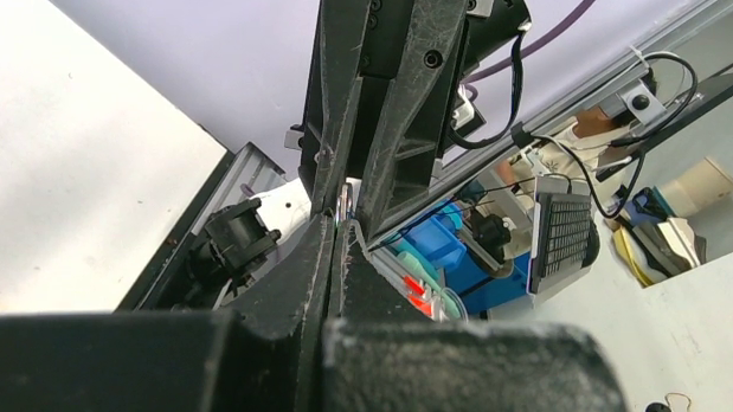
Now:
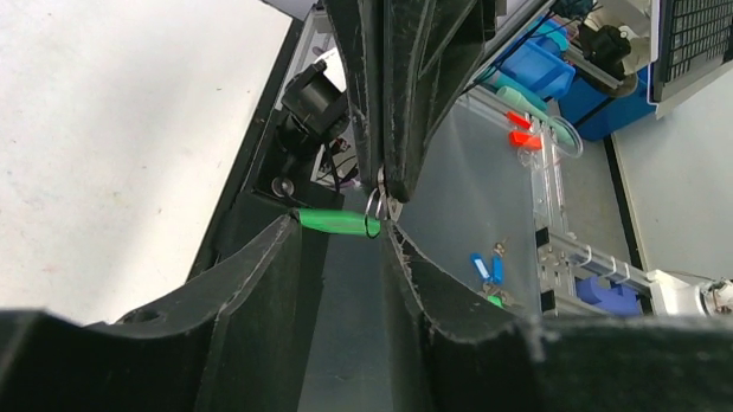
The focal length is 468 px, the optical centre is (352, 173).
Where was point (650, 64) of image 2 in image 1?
[531, 259]
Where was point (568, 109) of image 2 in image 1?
[455, 280]
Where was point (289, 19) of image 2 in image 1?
[223, 150]
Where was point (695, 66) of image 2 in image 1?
[563, 267]
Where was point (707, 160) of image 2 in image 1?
hidden
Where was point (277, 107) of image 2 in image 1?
[194, 231]
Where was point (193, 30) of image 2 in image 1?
[130, 140]
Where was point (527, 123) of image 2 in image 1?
[421, 290]
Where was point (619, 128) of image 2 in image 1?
[495, 306]
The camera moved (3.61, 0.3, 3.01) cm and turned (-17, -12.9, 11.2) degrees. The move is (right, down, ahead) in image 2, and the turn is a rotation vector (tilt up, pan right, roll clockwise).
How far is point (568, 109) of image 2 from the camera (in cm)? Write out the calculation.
In image 1: (455, 280)
Lens distortion: small
Corrected for the turn = (455, 280) rotated by (17, 12.9, -11.2) degrees = (577, 108)
Parallax in x = 577 - 568 = 9 px, too small to triangulate
Depth by eye: about 190.9 cm
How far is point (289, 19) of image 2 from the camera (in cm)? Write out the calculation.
In image 1: (223, 150)
Lens distortion: small
Corrected for the turn = (223, 150) rotated by (17, 12.9, -11.2) degrees = (312, 25)
Parallax in x = 312 - 289 = 23 px
Pixels from centre = 312 - 352 = -40 px
Depth = (focal length * move right - pixels from centre * move ahead) / parallax = (468 * 3.61 - (-40) * 3.01) / 23 = (1689.48 - (-120.4)) / 23 = 1809.88 / 23 = 78.7 cm
